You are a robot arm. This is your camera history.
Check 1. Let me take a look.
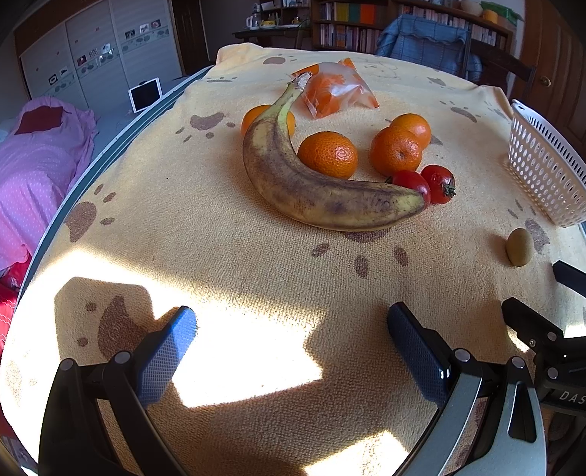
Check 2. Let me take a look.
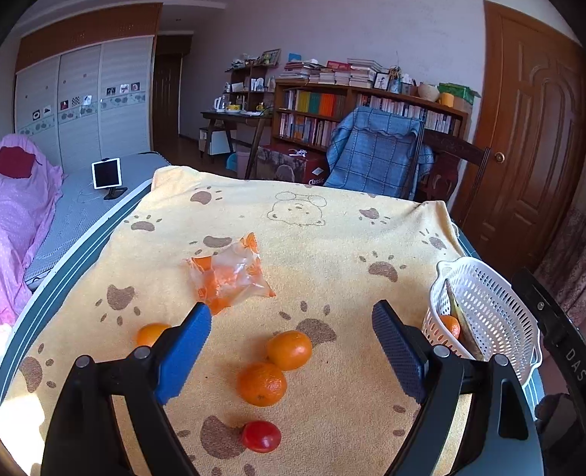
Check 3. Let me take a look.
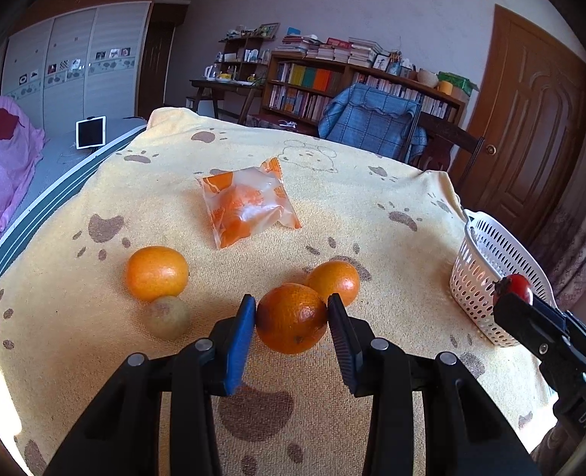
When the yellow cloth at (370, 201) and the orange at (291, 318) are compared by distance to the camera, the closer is the orange.
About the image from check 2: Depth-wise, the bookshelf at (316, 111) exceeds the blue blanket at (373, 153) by 46.8 cm.
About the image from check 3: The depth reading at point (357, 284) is 16.4 cm.
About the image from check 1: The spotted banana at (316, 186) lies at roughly 12.4 cm from the camera.
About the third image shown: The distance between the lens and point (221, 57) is 217.0 cm.
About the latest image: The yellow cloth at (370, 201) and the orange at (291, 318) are 24.9 cm apart.
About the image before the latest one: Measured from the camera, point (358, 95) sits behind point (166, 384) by 132.3 cm.
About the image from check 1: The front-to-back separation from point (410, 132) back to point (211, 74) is 20.2 cm.
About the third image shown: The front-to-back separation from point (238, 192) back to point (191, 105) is 245.8 cm.
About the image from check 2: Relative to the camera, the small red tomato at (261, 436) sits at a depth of 12.5 cm.
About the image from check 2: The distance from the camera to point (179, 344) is 7.6 cm.
